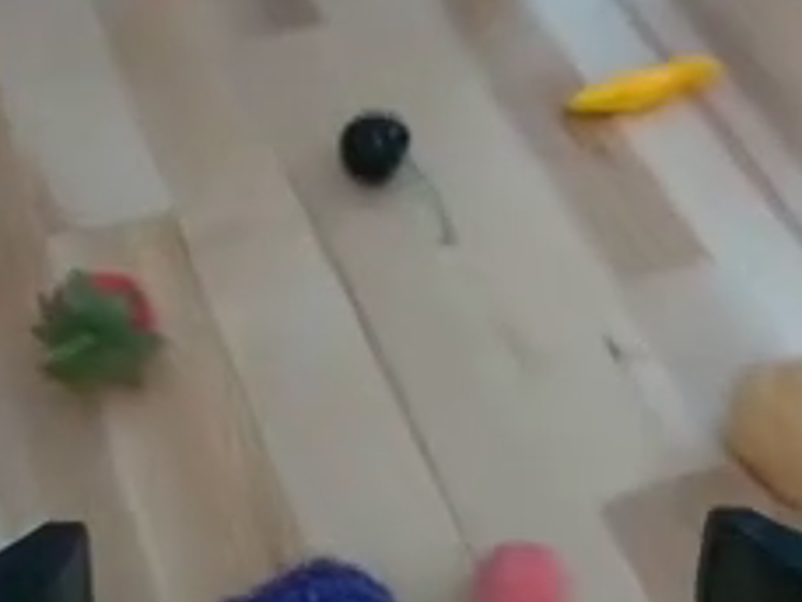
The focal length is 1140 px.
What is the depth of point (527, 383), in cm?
36.1
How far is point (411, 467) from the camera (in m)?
0.339
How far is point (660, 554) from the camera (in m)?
0.330
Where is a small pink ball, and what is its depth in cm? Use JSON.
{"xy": [523, 582], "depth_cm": 29.9}
